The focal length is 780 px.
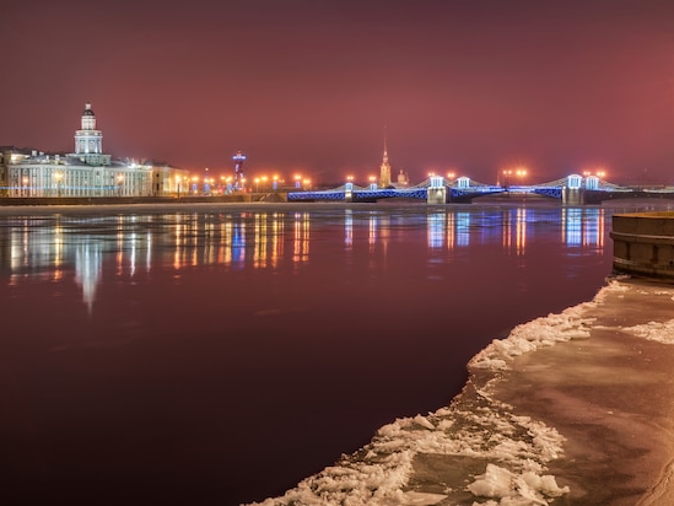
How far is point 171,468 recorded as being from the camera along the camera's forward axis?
6.75 metres

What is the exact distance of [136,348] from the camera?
1152 centimetres

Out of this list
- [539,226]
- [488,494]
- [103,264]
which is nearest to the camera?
[488,494]

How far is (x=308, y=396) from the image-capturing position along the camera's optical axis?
891 centimetres

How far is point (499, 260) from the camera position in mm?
27510

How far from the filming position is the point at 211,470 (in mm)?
6688

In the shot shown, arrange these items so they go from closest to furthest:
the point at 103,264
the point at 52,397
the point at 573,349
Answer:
the point at 52,397, the point at 573,349, the point at 103,264

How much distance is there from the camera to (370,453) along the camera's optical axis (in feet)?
22.6

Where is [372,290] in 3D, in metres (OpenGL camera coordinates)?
(0.85, -0.89, -18.60)

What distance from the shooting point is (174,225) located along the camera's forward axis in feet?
184

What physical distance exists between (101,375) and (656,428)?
21.2ft

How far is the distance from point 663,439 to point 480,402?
1986 mm

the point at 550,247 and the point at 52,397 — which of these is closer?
the point at 52,397

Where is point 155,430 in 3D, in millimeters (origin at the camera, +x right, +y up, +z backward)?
(-1778, -1736, -7658)

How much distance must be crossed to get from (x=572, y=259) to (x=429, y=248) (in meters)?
6.78

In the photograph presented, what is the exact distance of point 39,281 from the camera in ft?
64.6

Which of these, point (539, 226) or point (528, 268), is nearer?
point (528, 268)

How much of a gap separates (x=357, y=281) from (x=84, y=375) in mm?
11247

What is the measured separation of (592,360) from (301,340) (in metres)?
4.37

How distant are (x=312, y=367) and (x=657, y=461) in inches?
191

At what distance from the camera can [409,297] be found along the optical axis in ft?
57.1

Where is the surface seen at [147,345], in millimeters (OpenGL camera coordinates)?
(-2829, -1388, -11717)

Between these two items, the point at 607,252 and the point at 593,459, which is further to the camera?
the point at 607,252
